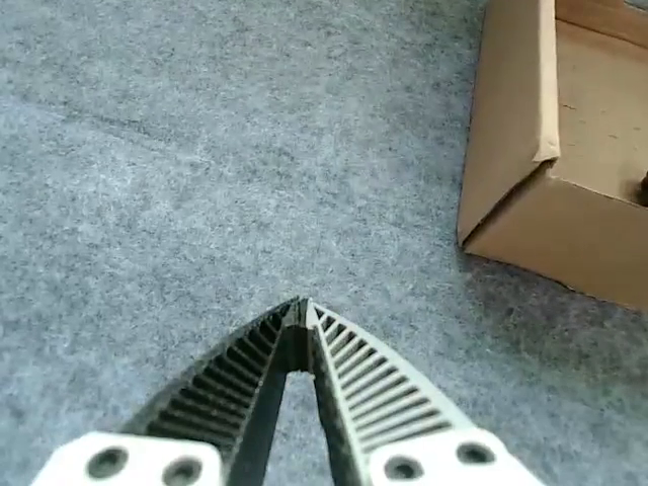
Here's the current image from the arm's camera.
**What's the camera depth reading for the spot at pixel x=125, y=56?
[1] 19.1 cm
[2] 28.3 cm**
1

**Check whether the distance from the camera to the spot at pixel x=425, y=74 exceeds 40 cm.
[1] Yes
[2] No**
2

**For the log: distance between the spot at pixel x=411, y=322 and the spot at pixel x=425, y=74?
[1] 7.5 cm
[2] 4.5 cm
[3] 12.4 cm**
3

